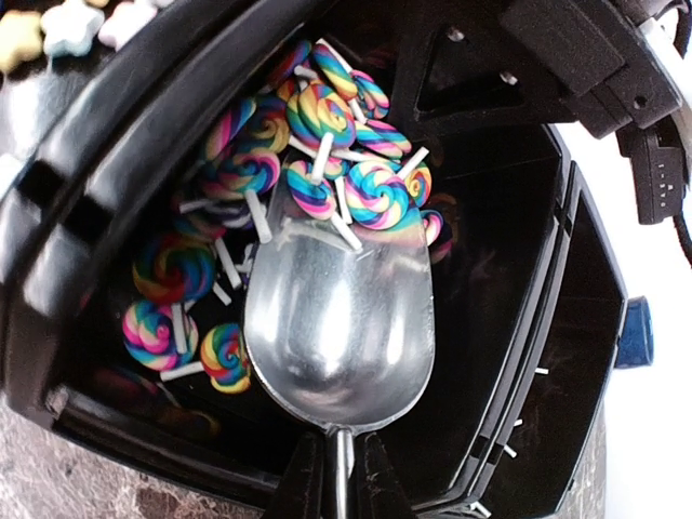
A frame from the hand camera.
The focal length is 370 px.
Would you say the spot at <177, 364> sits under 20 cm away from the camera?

yes

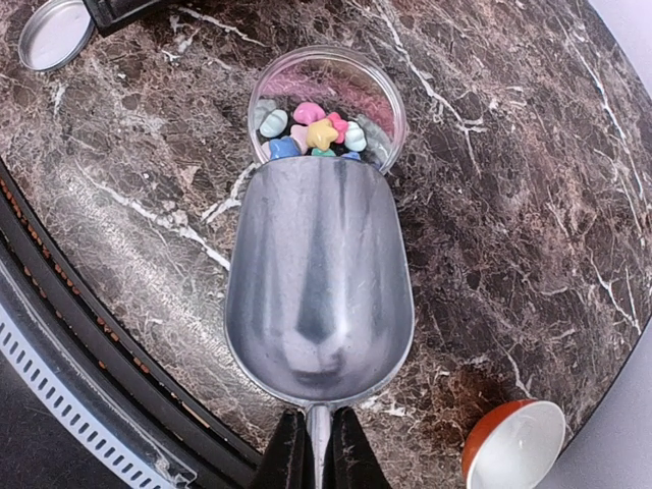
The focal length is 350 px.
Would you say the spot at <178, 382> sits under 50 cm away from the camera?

yes

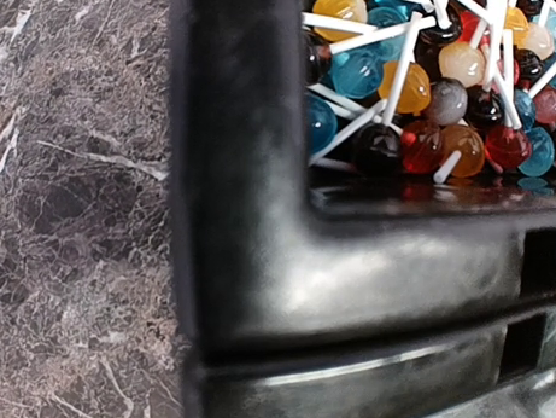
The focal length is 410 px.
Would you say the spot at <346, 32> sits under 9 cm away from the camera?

no

